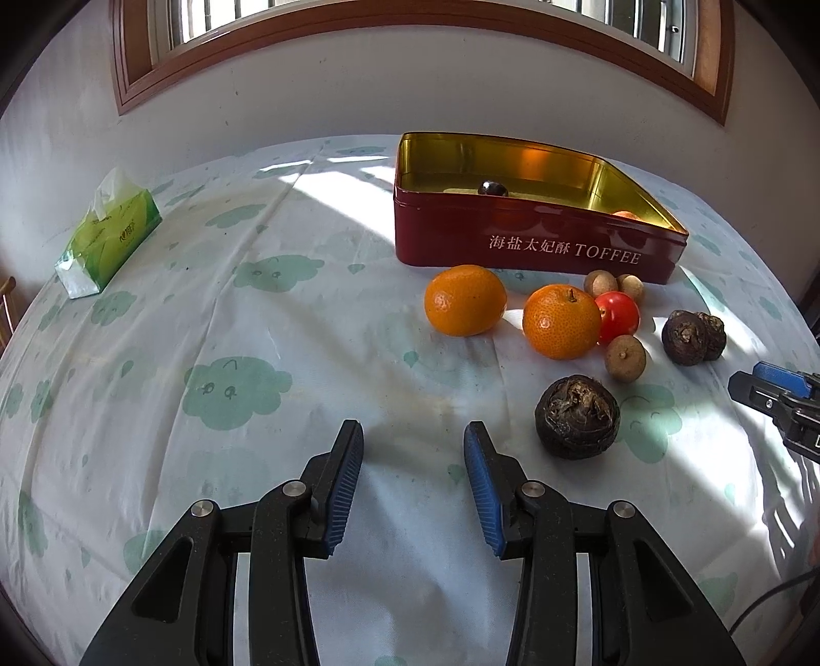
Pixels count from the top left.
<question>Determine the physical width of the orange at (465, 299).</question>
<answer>4.0 centimeters</answer>
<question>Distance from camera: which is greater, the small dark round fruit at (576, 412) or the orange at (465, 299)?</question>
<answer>The orange</answer>
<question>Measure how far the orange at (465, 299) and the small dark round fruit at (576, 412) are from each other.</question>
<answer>7.1 centimeters</answer>
